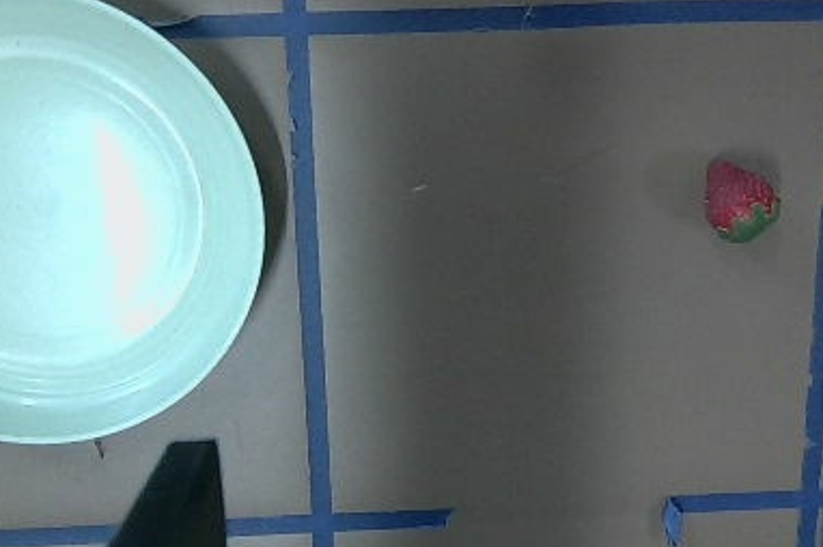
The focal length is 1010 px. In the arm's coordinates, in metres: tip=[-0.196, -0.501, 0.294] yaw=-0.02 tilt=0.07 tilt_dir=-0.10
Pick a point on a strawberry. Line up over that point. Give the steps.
Strawberry: pixel (742, 199)
Going straight down, the gripper lands at: (445, 167)
Error right in the image ≈ 0.124 m
Error up in the image ≈ -0.012 m
Image right, in the arm's axes = (cos(yaw), sin(yaw)) = (cos(-0.02), sin(-0.02)) = (1.000, -0.020)
Image up, in the arm's axes = (-sin(yaw), cos(yaw)) = (0.020, 1.000)
Move = error right · image right + error up · image up = 0.124 · (1.000, -0.020) + (-0.012) · (0.020, 1.000) = (0.124, -0.014) m
Target = tip + move = (-0.196, -0.501) + (0.124, -0.014) = (-0.072, -0.515) m
Length of the move = √(0.124² + (-0.014)²) = 0.125 m
Lined up already (within 0.02 m)? 0.125 ≥ 0.02, so no
